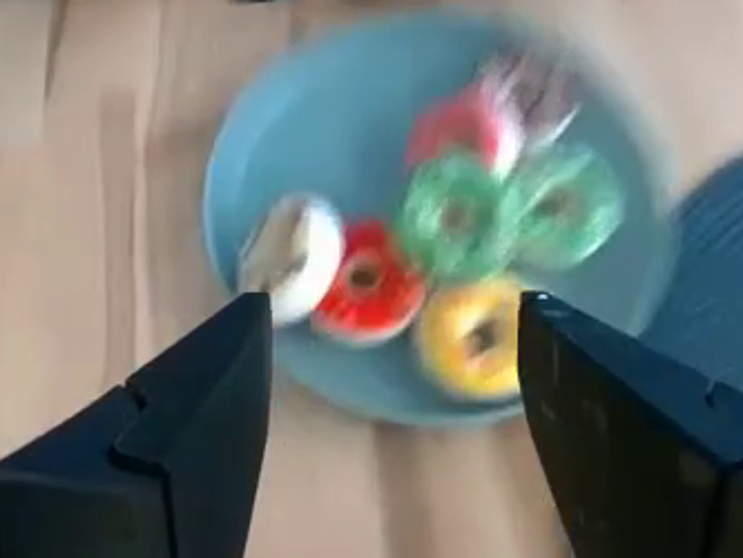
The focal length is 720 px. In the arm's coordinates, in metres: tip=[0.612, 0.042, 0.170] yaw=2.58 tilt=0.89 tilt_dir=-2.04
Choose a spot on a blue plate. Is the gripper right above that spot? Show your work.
Blue plate: at (277, 150)
Where the gripper would land: (414, 489)
Offset right in the picture ≈ -0.054 m
Offset up in the picture ≈ 0.140 m
Picture right, in the arm's axes = (cos(yaw), sin(yaw)) = (cos(2.58), sin(2.58)) = (-0.846, 0.533)
Picture up, in the arm's axes = (-sin(yaw), cos(yaw)) = (-0.533, -0.846)
Move = offset right * picture right + offset up * picture up = -0.054 * (-0.846, 0.533) + 0.140 * (-0.533, -0.846) = (-0.029, -0.147) m
New position = tip + move = (0.612, 0.042) + (-0.029, -0.147) = (0.583, -0.105) m
Distance to move = sqrt((-0.029)^2 + (-0.147)^2) = 0.150 m
Lined up (within 0.02 m)? 0.150 >= 0.02, so no
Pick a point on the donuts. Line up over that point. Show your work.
Donuts: at (467, 219)
Where the gripper would land: (414, 489)
Offset right in the picture ≈ 0.024 m
Offset up in the picture ≈ 0.088 m
Picture right, in the arm's axes = (cos(yaw), sin(yaw)) = (cos(2.58), sin(2.58)) = (-0.846, 0.533)
Picture up, in the arm's axes = (-sin(yaw), cos(yaw)) = (-0.533, -0.846)
Move = offset right * picture right + offset up * picture up = 0.024 * (-0.846, 0.533) + 0.088 * (-0.533, -0.846) = (-0.067, -0.062) m
New position = tip + move = (0.612, 0.042) + (-0.067, -0.062) = (0.545, -0.020) m
Distance to move = sqrt((-0.067)^2 + (-0.062)^2) = 0.091 m
Lined up before moving (within 0.02 m)? 0.091 >= 0.02, so no
